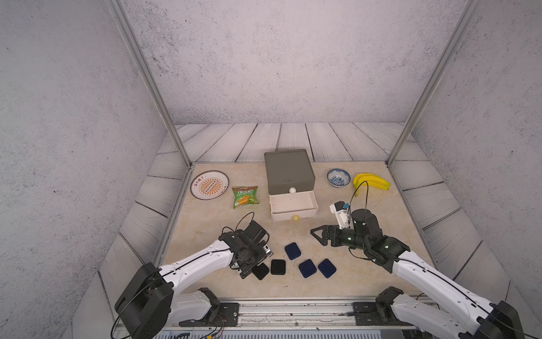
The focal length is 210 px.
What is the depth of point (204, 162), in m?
1.268
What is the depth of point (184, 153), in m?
1.202
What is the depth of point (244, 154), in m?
1.237
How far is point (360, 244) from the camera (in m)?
0.640
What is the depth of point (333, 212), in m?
0.730
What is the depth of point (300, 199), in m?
0.967
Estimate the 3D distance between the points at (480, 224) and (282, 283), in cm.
72.0
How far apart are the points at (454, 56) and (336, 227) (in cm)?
80.2
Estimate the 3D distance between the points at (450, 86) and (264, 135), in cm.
81.7
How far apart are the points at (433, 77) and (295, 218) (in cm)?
81.7
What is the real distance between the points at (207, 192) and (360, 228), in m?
0.778
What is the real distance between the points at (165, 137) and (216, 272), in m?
0.686
